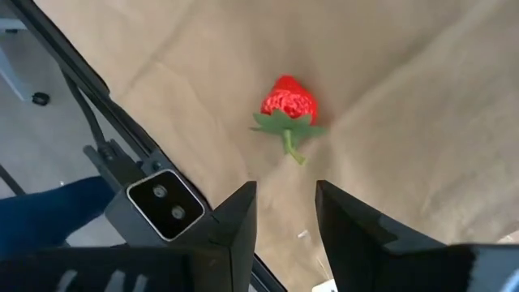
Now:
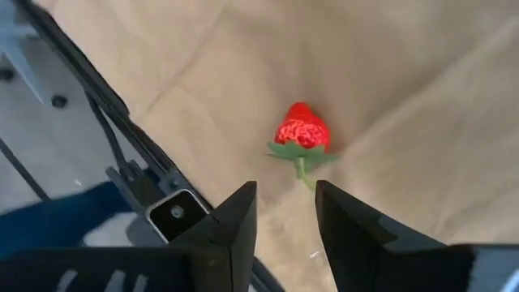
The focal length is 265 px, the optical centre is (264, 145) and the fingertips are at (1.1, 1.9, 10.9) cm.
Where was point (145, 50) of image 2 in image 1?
[127, 26]
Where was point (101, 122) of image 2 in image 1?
[81, 104]
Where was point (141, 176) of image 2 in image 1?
[121, 156]
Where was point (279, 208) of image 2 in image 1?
[266, 187]
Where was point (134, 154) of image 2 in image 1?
[115, 136]
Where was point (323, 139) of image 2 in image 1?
[310, 110]
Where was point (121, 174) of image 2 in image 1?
[99, 153]
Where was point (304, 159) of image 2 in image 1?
[291, 132]
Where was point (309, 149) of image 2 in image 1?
[295, 119]
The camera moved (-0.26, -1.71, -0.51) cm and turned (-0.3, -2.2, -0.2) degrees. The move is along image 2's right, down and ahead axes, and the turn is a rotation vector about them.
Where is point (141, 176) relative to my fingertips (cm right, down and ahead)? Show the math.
Match in image 1: (121, 156)
Lens distortion: small
Without the rotation = (121, 156) rotated by (0.3, 2.2, 0.2) degrees = (134, 154)
Shift in y = 154 - 176 = -22 px
Pixels from centre = 154 - 145 = 9 px
Depth = (focal length · move down - pixels from centre · move ahead) / shift = (265 · (-1.71) - 9 · (-0.51)) / (-22) = (-453.15 - (-4.59)) / (-22) = -448.56 / (-22) = 20.4 cm
Right of the camera = (x - centre x) · depth / focal length = (141 - 264) · 20.4 / 265 = -9.5 cm
Down from the camera = (y - centre y) · depth / focal length = (176 - 145) · 20.4 / 265 = 2.4 cm
Offset = (right, down, depth) - fingertips = (-9.5, 2.4, 20.4) - (1.1, 1.9, 10.9) = (-10.6, 0.5, 9.5) cm
Would closing now pinch that exact spot? no
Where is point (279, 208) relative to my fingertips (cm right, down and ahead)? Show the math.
Match in image 1: (266, 187)
Lens distortion: small
Without the rotation = (266, 187) rotated by (0.3, 2.2, 0.2) degrees = (276, 186)
Shift in y = 186 - 208 = -22 px
Pixels from centre = 186 - 145 = 41 px
Depth = (focal length · move down - pixels from centre · move ahead) / shift = (265 · (-1.71) - 41 · (-0.51)) / (-22) = (-453.15 - (-20.91)) / (-22) = -432.24 / (-22) = 19.6 cm
Right of the camera = (x - centre x) · depth / focal length = (279 - 264) · 19.6 / 265 = 1.1 cm
Down from the camera = (y - centre y) · depth / focal length = (208 - 145) · 19.6 / 265 = 4.7 cm
Offset = (right, down, depth) - fingertips = (1.1, 4.7, 19.6) - (1.1, 1.9, 10.9) = (0.0, 2.8, 8.7) cm
Would closing now pinch that exact spot? no
